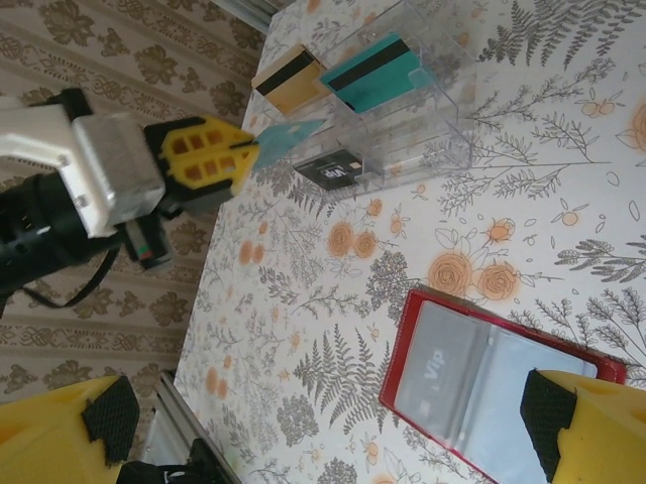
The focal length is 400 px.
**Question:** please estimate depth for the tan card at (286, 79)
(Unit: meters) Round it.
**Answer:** 0.39 meters, roughly.

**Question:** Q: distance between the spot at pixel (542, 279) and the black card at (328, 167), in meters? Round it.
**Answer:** About 0.23 meters, straight-line.

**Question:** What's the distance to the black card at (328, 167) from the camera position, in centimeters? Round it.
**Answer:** Looks like 42 centimeters.

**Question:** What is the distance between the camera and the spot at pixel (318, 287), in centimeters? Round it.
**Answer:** I'd estimate 45 centimeters.

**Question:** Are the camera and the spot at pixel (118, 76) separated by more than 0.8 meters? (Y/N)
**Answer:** N

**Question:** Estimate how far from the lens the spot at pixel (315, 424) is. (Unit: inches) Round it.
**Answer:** It's 16 inches away.

